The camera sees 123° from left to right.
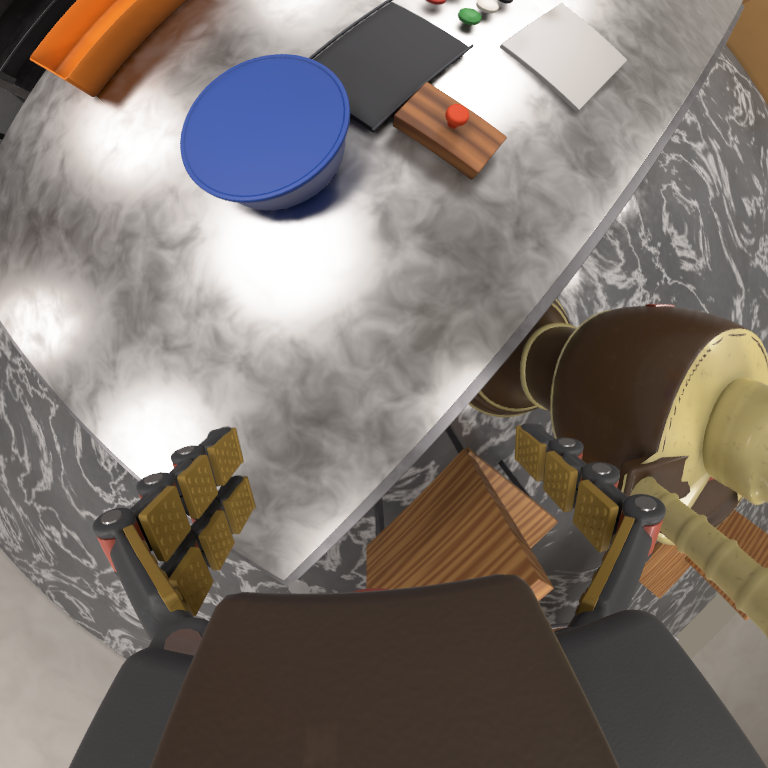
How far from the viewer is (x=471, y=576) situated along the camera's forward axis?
602 mm

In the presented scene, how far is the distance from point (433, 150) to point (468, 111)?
0.076m

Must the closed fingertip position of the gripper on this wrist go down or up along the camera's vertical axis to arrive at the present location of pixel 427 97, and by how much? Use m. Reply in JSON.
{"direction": "up", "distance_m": 0.401}

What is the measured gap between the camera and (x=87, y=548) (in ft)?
5.280

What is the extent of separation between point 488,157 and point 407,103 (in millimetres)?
125

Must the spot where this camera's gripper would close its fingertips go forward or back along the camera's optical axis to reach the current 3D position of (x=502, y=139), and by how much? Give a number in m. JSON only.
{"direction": "forward", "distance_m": 0.202}

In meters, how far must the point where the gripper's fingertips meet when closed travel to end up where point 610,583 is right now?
0.118

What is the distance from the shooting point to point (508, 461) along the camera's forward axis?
1537 mm

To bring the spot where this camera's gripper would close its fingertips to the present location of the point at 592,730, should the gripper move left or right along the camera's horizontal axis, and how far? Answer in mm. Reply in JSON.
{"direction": "right", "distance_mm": 15}

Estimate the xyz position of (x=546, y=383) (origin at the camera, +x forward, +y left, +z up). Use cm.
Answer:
(80.9, -39.6, 0.1)

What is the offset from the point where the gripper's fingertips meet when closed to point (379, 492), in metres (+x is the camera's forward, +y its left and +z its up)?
(0.385, 0.005, -0.138)

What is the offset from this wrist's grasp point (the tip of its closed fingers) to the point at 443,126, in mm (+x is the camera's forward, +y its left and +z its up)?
(197, -76, 358)

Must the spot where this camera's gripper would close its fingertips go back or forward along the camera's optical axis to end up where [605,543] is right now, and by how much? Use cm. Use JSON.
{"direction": "back", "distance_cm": 7.4}

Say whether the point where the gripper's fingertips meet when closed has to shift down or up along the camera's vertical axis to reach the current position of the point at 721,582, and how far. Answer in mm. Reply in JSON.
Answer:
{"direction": "down", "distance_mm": 156}

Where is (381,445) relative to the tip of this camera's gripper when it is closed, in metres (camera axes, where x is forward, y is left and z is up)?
(0.333, 0.002, -0.052)

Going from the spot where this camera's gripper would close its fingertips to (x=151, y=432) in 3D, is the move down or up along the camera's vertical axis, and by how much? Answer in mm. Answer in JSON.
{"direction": "down", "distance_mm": 42}

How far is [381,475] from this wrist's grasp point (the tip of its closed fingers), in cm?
35.9

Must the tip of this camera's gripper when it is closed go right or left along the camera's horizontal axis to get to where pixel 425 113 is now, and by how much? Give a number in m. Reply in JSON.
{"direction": "right", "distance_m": 0.054}

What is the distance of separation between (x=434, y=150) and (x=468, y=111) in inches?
2.92

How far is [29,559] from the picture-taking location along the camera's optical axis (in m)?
1.661
